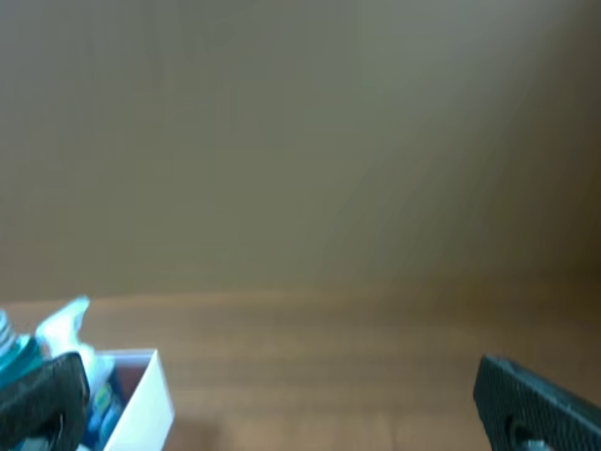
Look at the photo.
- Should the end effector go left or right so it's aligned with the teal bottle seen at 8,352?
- left
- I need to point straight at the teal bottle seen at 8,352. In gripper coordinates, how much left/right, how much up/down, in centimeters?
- left: 26.1cm, down: 18.9cm
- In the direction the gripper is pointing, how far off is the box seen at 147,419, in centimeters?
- 20.3cm
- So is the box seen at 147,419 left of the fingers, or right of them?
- left
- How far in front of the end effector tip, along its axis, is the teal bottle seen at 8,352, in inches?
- 8.4in
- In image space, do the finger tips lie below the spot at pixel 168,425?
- no
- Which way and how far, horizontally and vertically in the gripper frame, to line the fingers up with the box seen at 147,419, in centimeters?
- left: 14.1cm, down: 26.1cm
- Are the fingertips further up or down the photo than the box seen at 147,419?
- up
